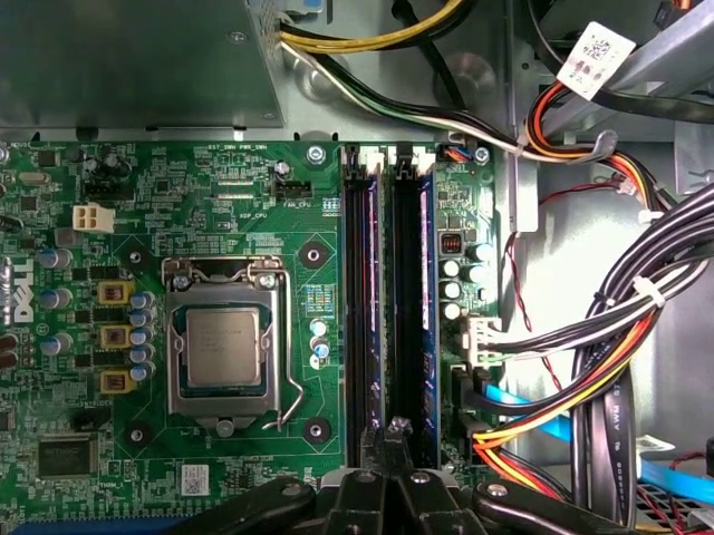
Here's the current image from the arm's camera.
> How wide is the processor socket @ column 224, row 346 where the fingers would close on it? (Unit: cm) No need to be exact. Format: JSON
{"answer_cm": 3}
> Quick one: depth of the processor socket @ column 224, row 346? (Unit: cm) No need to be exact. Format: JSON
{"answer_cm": 18}
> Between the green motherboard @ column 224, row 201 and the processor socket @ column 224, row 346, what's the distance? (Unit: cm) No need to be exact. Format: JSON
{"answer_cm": 6}
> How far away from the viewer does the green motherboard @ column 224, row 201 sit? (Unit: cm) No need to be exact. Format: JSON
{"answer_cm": 19}
